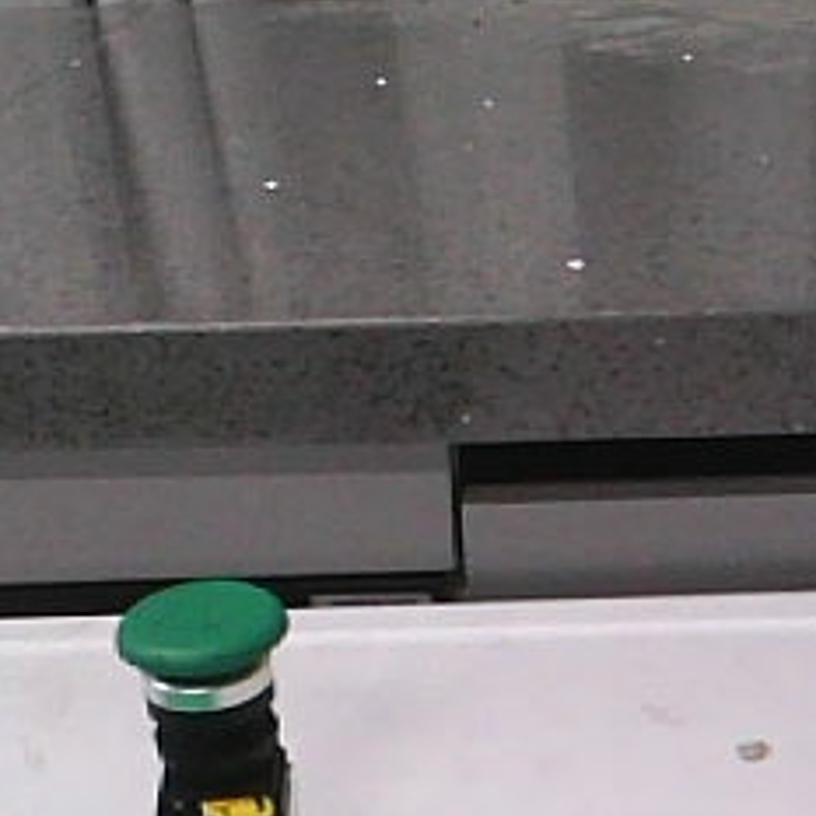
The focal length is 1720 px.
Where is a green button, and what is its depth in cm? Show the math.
Position in the image: (201, 632)
Edges: (120, 632), (285, 632)
Apparent span = 285 - 120 = 165 px
Actual span: about 3.7 cm
Distance from the camera = focal length * actual span / apparent span = 1720 * 3.7 / 165 = 38.6 cm
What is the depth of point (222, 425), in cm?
52.4
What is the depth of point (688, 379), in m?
0.516
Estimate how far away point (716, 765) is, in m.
0.473
